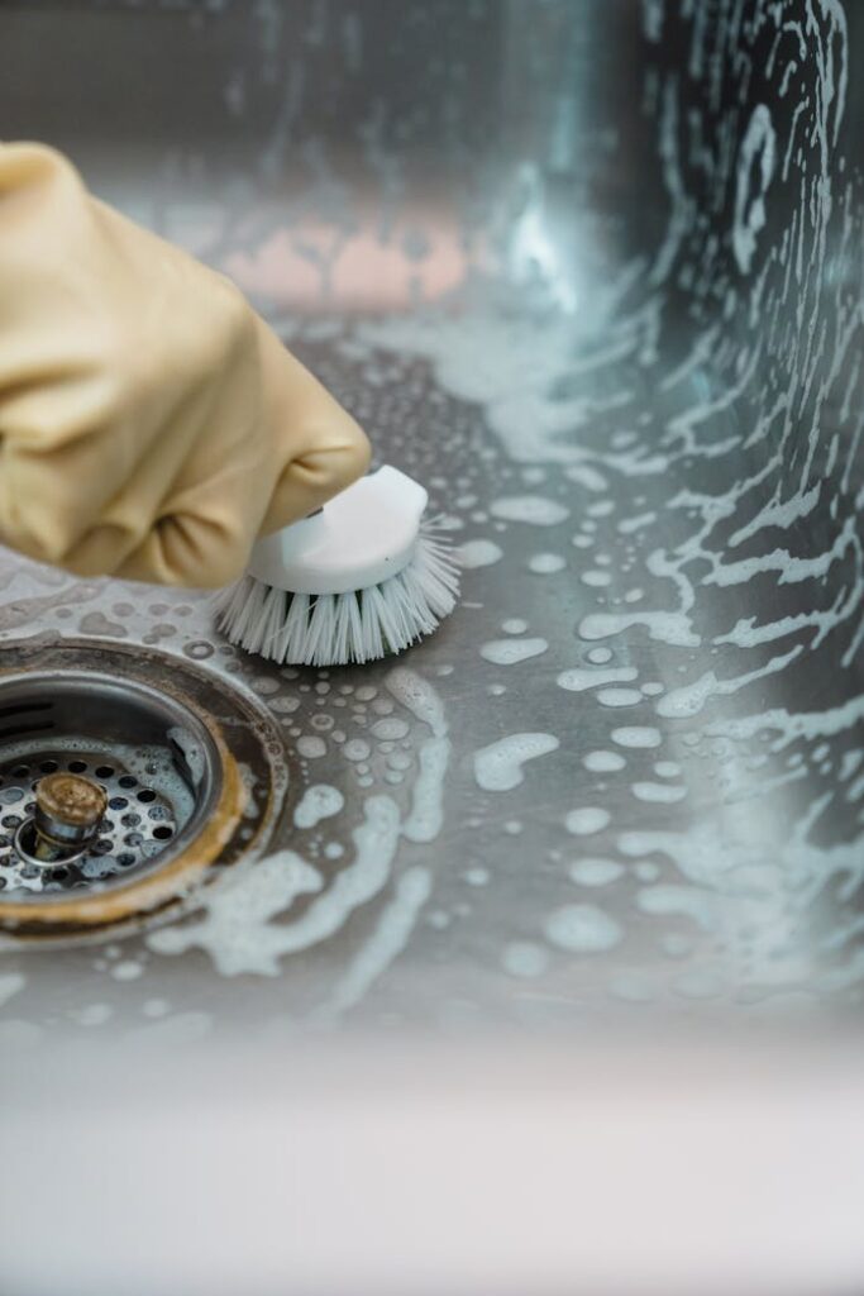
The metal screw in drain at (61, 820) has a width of 21 mm.
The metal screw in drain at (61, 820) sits 574 mm from the camera.
